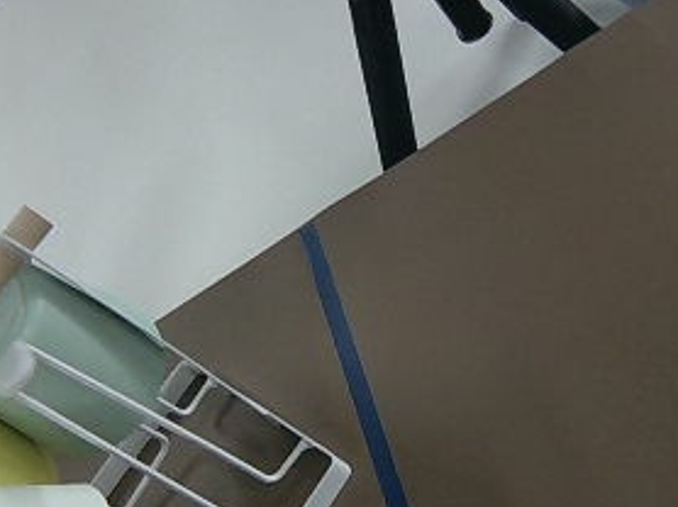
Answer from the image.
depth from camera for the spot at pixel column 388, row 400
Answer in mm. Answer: 526 millimeters
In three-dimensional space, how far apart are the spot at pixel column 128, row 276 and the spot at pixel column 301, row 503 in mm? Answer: 379 millimeters
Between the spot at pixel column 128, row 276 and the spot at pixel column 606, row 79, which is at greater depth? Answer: The spot at pixel column 128, row 276
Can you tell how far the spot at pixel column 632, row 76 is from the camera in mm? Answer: 549 millimeters
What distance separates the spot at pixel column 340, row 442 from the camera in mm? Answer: 529 millimeters
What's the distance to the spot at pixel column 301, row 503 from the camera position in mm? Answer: 516 millimeters
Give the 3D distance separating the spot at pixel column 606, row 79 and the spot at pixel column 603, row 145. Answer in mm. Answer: 41 millimeters
